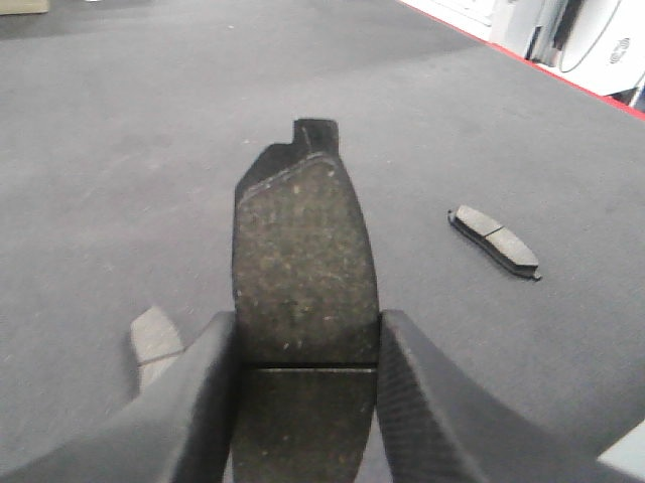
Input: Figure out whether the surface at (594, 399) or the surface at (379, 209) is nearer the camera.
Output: surface at (594, 399)
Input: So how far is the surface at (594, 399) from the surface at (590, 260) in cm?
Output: 17.1
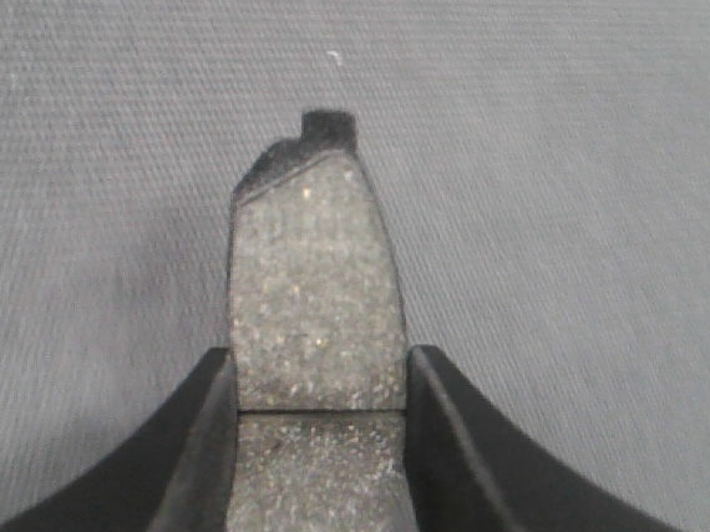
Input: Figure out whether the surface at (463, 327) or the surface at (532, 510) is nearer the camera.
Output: surface at (532, 510)
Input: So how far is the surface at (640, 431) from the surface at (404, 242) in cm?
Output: 9.0
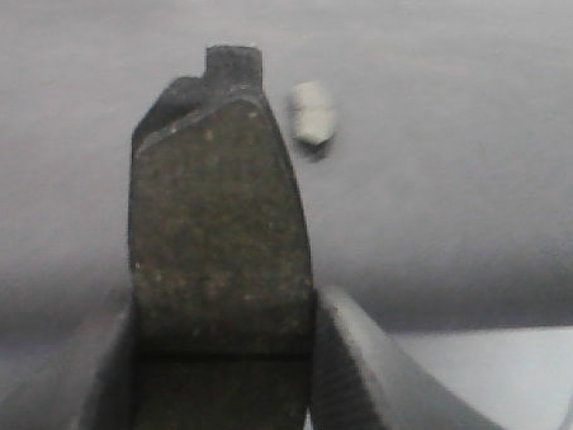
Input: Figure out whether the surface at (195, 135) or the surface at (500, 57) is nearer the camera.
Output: surface at (195, 135)
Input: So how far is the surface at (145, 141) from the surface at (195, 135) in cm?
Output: 1.0
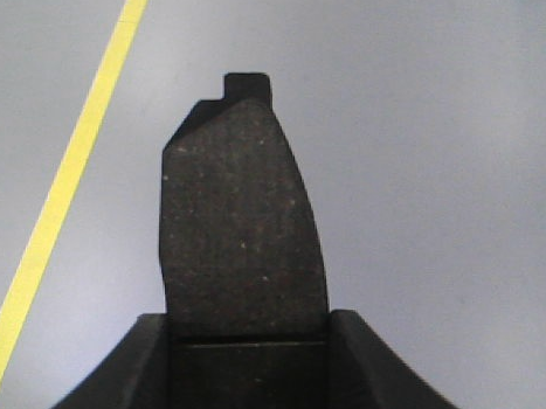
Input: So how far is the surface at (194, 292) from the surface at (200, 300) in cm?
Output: 0.2
